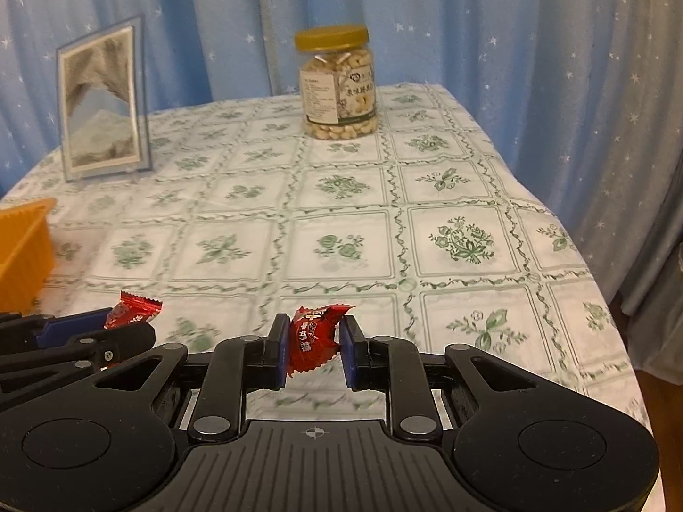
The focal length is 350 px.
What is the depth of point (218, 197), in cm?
36.3
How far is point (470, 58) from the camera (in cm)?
62.8
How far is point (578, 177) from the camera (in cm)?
77.2
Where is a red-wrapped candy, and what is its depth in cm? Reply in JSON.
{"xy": [314, 345], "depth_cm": 12.8}
